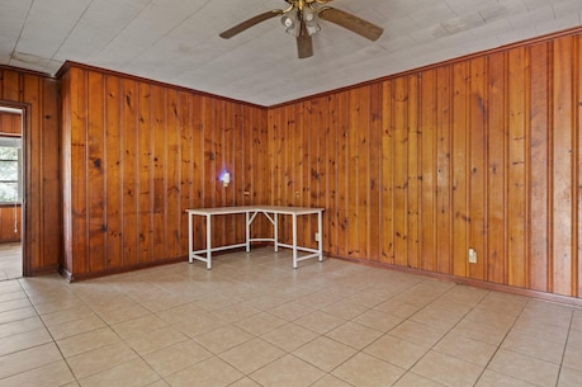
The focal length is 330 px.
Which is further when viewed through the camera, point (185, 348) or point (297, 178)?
point (297, 178)

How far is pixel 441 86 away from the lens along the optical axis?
3.69m

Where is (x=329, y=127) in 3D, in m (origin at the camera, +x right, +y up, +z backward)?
(0.62, 1.04, -5.03)

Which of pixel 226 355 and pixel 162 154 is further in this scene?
pixel 162 154

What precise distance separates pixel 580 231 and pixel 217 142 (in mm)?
4787

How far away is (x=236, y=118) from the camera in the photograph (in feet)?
18.5

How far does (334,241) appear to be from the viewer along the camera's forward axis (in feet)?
16.4

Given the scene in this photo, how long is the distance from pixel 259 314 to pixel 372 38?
246cm

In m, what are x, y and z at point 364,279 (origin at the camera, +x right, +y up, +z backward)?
(0.90, -1.03, -3.86)

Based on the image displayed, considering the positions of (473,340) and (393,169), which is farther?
(393,169)

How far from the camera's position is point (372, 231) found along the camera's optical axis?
449 cm

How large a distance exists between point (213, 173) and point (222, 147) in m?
0.45

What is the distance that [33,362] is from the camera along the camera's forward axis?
225cm

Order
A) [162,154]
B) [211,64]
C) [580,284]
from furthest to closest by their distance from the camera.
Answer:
[162,154] → [211,64] → [580,284]

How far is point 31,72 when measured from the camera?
4.33 m

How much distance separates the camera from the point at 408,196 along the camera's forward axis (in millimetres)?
4051

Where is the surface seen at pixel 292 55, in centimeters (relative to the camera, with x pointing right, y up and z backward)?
(3, 155, -360)

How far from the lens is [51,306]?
3264mm

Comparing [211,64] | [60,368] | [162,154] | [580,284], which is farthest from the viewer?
[162,154]

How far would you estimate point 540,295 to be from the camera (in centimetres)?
303

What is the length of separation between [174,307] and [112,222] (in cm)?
185

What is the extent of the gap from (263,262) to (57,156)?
10.2 feet

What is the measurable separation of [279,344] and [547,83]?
11.2 ft
